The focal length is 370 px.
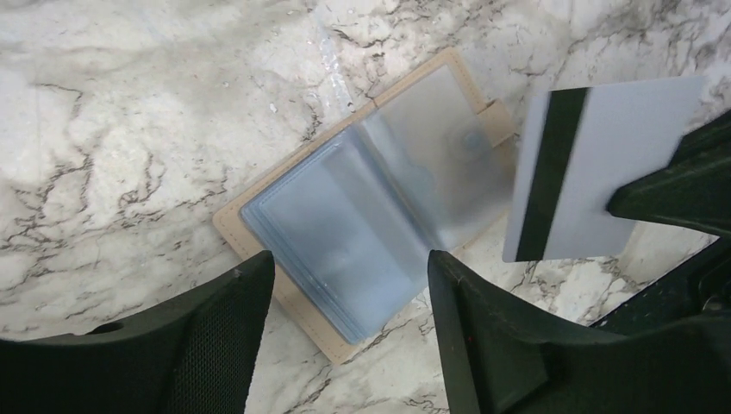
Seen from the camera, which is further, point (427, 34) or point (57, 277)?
point (427, 34)

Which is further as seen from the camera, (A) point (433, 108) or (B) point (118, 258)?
(A) point (433, 108)

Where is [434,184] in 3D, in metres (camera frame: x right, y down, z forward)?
(0.036, -0.015, 0.207)

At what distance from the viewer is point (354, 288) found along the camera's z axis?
0.672 feet

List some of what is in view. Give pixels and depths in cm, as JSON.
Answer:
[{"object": "white card", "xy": [604, 163], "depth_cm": 13.7}, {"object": "card holder", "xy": [379, 216], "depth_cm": 20.7}]

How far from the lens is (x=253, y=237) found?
18.6 cm

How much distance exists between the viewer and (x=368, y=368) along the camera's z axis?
218 millimetres

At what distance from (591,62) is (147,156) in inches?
10.87

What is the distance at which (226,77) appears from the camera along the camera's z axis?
0.574ft

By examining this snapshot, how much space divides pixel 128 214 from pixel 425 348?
0.581ft

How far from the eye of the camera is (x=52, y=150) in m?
0.155

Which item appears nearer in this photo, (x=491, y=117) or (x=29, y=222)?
(x=29, y=222)

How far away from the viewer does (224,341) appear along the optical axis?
0.099 m

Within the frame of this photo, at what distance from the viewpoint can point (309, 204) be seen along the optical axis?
18.9cm

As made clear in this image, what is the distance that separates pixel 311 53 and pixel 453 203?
0.363 feet

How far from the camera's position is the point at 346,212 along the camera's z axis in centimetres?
20.0

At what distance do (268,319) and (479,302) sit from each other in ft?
0.443

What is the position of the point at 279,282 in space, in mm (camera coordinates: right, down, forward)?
(-46, 37, 194)
